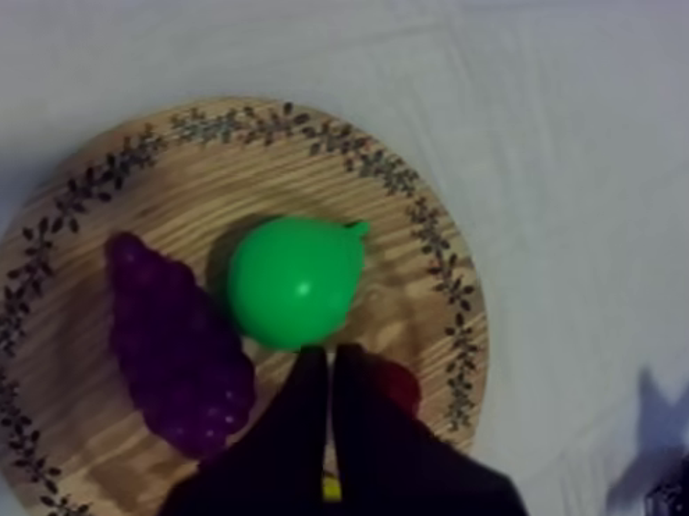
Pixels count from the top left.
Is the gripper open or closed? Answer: The gripper appears to be closed or very nearly closed.
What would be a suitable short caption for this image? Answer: Gripper above toy fruit on a decorated plate
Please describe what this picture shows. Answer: A dark gripper is positioned over a round wooden plate with a leafy border, which holds a purple toy bunch of grapes, a bright green pear-like toy, and partly hidden red and yellow items, all on a pale cloth surface.
Check which of the surface at (315,207) and the bright green toy pear at (294,280) is farther from the camera. Answer: the surface at (315,207)
